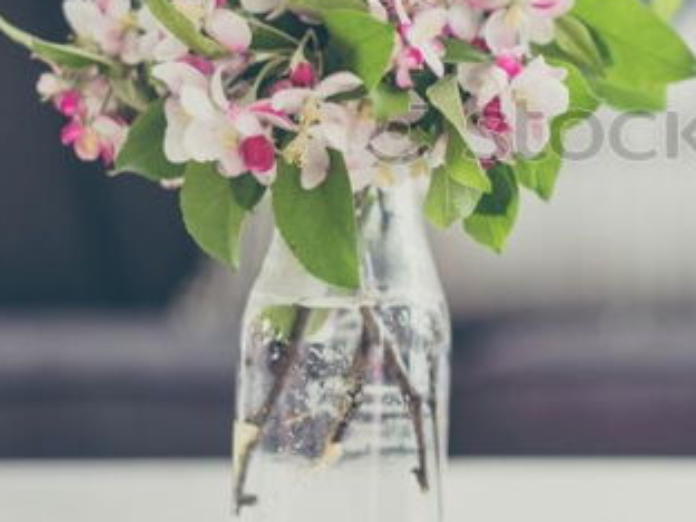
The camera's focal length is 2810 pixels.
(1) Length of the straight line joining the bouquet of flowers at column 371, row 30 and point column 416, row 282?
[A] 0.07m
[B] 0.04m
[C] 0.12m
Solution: C
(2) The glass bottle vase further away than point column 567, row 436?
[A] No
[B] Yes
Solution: A
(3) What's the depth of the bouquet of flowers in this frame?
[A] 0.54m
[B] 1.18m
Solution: B
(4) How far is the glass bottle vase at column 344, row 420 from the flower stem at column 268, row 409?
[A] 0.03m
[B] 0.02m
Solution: A
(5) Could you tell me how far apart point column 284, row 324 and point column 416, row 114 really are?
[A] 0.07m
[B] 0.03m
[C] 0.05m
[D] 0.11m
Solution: D
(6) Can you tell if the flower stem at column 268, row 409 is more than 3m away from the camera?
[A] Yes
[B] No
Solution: B
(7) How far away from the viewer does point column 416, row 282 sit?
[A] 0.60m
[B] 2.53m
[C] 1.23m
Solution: C
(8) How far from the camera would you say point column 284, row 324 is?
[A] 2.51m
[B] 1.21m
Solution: B
